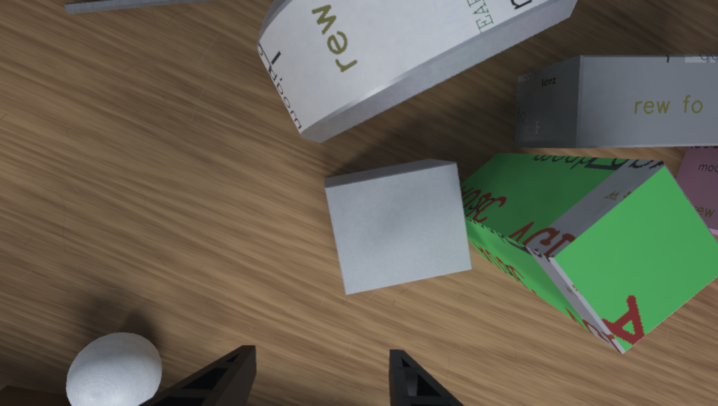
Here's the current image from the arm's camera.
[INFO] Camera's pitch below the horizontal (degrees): 81
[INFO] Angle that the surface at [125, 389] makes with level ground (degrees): 36
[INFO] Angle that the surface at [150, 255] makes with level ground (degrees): 0
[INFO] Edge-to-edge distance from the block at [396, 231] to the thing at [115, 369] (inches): 3
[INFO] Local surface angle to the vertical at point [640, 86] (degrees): 90
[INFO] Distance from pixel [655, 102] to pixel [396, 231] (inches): 4
